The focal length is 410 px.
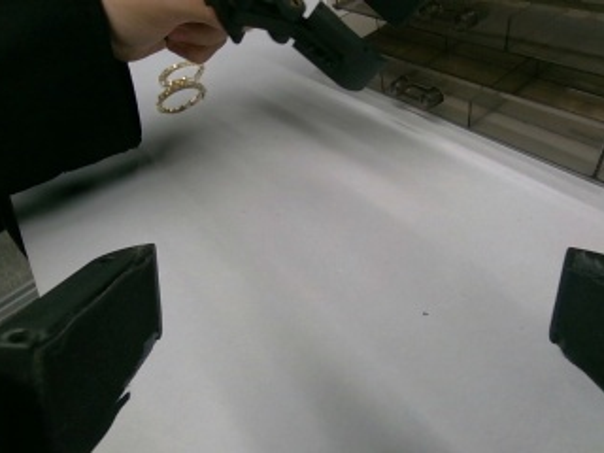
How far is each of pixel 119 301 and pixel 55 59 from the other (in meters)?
0.226

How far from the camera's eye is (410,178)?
0.738ft

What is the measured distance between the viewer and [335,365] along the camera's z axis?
0.549 feet

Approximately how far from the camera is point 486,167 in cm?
21.7

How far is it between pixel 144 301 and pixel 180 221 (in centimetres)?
17.3

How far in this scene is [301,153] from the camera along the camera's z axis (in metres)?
0.262

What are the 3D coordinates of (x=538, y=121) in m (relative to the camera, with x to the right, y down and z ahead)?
(0.120, -0.053, 0.203)

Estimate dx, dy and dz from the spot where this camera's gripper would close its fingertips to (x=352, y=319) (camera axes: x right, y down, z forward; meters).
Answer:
(0.010, 0.034, 0.066)

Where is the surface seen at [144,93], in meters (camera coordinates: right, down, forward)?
(-0.142, -0.121, 0.374)

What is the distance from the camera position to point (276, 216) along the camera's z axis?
0.231 metres

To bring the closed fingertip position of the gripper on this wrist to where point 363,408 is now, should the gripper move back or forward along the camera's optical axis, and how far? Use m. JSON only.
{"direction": "forward", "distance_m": 0.041}

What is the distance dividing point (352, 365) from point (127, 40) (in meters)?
0.225

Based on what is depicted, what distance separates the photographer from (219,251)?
0.224m

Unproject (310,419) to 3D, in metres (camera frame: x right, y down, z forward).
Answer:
(0.003, 0.074, 0.156)

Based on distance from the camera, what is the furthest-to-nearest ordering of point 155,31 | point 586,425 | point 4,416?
point 155,31, point 586,425, point 4,416

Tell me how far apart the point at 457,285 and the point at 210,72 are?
29.4cm

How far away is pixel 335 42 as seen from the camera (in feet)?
0.634

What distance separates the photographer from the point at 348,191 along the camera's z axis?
23.0 centimetres

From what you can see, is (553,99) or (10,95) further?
(10,95)

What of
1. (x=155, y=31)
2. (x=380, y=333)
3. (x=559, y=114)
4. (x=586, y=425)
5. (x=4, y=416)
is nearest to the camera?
(x=4, y=416)

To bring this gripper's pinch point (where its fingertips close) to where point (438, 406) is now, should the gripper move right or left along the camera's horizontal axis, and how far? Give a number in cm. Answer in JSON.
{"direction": "right", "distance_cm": 3.8}

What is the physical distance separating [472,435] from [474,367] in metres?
0.024

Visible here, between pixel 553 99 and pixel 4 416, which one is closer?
pixel 4 416

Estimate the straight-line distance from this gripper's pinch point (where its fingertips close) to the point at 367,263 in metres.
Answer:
0.087

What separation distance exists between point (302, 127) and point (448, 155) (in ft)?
0.328

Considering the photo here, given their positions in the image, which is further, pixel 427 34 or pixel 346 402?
pixel 427 34

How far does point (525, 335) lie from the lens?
15.6 centimetres
